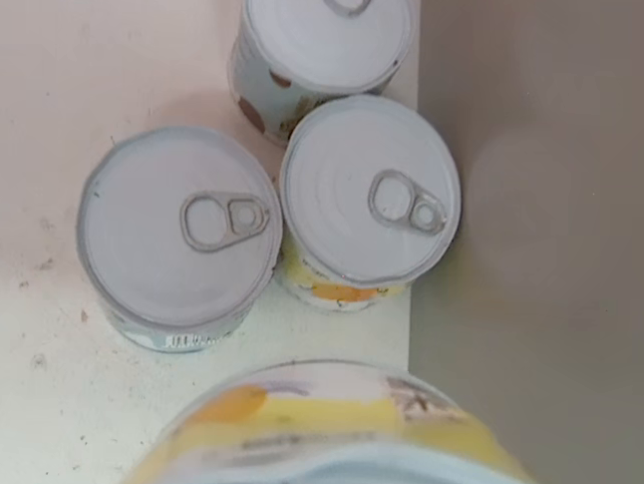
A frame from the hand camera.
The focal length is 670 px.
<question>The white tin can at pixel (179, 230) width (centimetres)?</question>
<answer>7.3 cm</answer>
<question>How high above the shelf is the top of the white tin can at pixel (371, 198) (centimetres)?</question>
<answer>6.1 cm</answer>
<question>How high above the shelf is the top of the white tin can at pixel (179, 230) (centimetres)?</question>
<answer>6.1 cm</answer>
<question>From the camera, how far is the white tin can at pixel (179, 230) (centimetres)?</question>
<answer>24.7 cm</answer>
